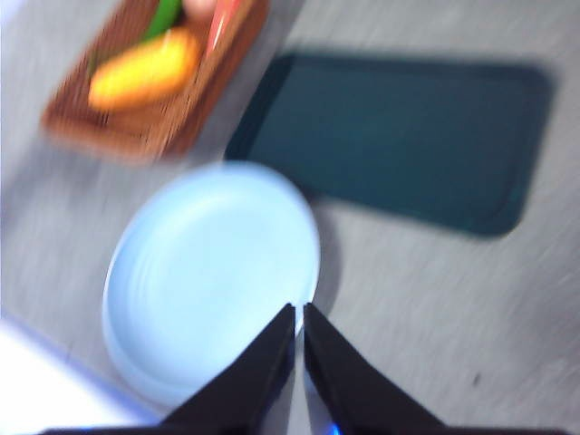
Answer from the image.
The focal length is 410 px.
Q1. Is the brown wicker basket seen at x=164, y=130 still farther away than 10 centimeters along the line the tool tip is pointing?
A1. Yes

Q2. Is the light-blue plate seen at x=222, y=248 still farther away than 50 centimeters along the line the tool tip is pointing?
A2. No

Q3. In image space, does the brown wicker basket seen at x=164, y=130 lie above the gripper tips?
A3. Yes

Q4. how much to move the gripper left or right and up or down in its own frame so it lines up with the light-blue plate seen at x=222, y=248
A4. Left 6.9 centimeters, then down 9.0 centimeters

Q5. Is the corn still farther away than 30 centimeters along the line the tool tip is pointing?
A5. Yes

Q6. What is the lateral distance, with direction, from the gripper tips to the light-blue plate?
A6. Left 6.9 centimeters

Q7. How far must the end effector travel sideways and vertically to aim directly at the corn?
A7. Left 16.0 centimeters, then up 5.6 centimeters

